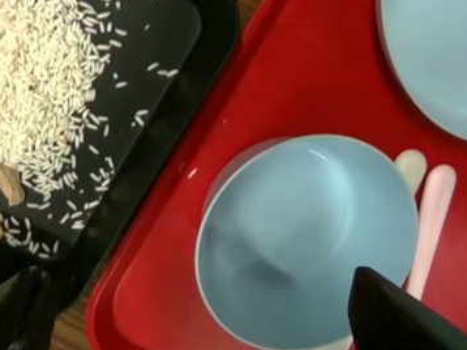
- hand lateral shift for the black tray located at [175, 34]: Left 1.4 centimetres.
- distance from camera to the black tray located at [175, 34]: 22.4 centimetres.
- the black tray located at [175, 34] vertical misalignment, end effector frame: Up 2.3 centimetres.
